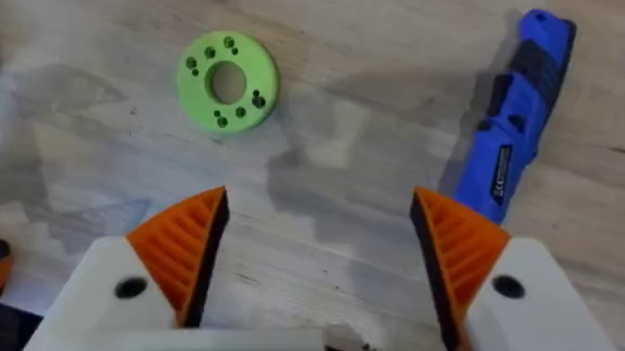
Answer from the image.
i need the depth for the point at (x=577, y=231)
A rough figure will do. Use a full sentence. Measured from the camera, the point at (x=577, y=231) is 15 inches away.
is the point at (x=590, y=296) further away than 37 inches from cam No
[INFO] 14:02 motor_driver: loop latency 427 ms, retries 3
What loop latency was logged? The logged loop latency was 427 ms.
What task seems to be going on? Possibly reaching to pick something up
depth of the green disc at pixel (x=229, y=80)
A rough figure will do. Use a full sentence. The green disc at pixel (x=229, y=80) has a depth from the camera of 14 inches.
Depth to the screwdriver at pixel (x=516, y=117), please. A rough figure will do. Use a full sentence. The camera's distance to the screwdriver at pixel (x=516, y=117) comes out to 13 inches.
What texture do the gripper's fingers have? Ridged, with parallel ribs
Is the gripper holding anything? No, the gripper is open and isn't holding anything.
